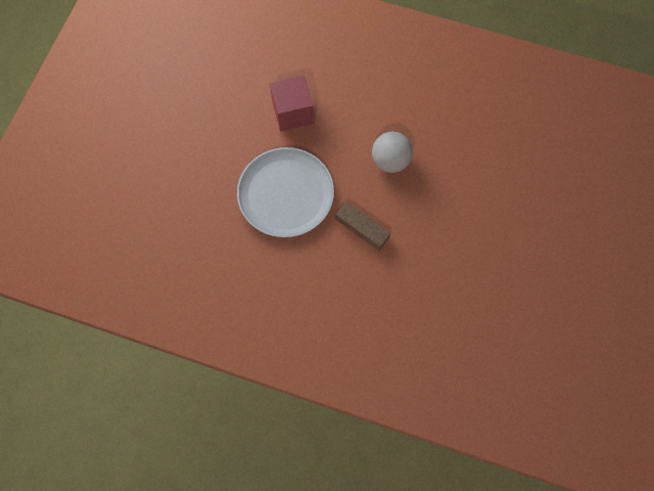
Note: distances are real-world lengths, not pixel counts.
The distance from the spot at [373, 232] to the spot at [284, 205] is 132 mm.
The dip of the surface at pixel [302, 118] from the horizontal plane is 90 deg.
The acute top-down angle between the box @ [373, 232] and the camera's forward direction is 53 deg.
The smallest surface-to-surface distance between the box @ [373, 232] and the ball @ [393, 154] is 67 mm.
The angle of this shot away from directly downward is 18 deg.
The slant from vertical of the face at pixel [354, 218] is 89 deg.
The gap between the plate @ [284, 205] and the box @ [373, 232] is 11 mm.
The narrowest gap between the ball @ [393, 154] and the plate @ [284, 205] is 63 mm.
